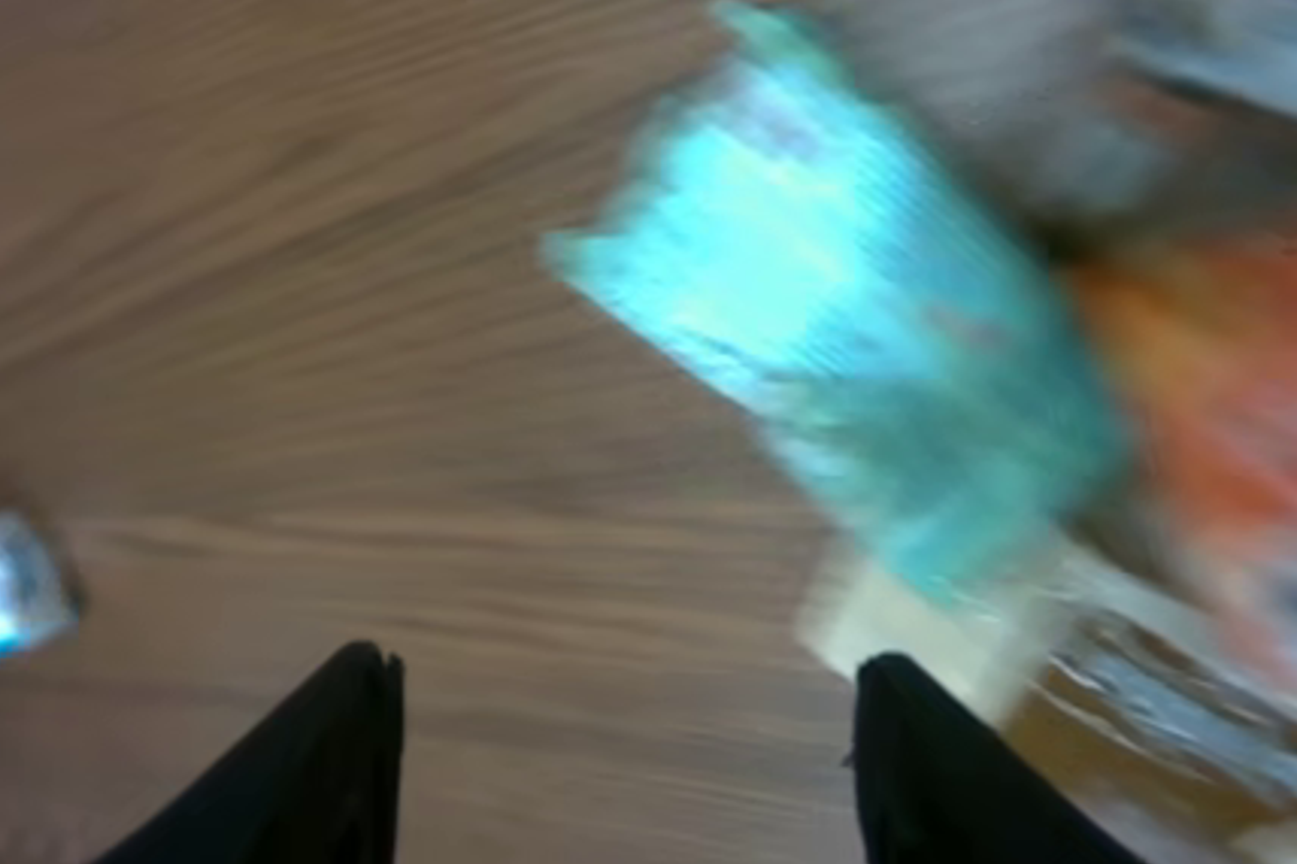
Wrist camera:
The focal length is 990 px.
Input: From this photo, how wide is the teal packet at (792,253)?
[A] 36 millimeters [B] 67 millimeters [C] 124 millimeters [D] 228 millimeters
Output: [B]
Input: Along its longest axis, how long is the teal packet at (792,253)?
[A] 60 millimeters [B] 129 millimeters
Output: [B]
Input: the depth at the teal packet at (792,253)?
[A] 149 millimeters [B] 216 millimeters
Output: [B]
